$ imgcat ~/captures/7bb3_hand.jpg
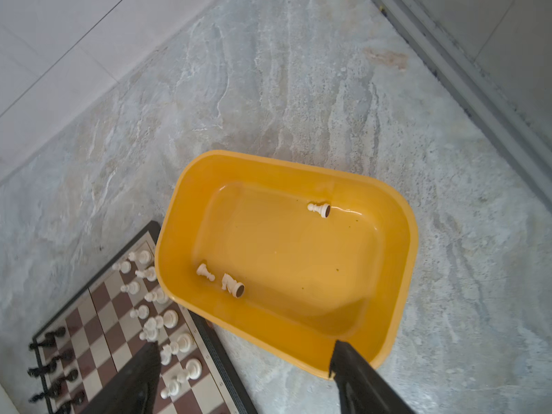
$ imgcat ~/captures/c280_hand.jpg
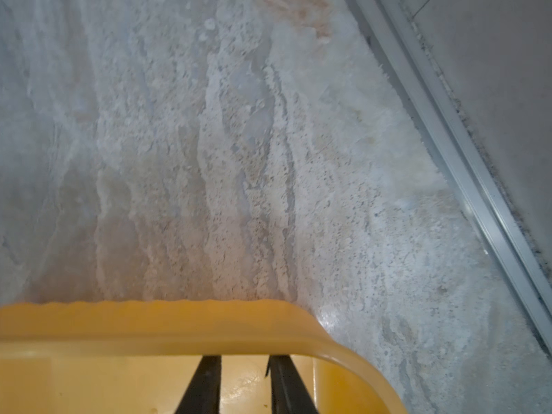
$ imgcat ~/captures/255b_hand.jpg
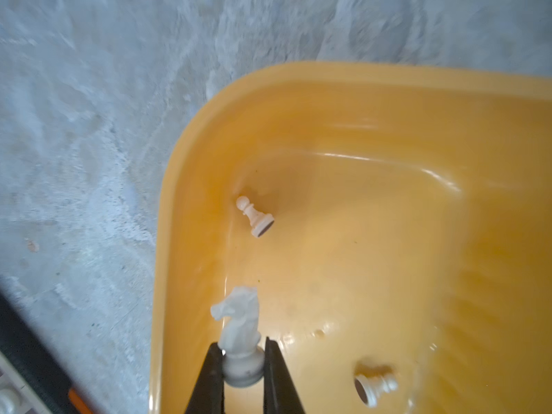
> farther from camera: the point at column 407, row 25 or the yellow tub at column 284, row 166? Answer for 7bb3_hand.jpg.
The point at column 407, row 25.
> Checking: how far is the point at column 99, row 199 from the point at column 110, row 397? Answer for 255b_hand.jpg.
14.6 centimeters.
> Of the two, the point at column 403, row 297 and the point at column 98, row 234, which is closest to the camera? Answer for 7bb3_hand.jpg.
The point at column 403, row 297.
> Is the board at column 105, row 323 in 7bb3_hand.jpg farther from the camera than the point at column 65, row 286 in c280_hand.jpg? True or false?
True.
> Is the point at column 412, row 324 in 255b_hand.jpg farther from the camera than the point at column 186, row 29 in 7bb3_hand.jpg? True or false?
False.
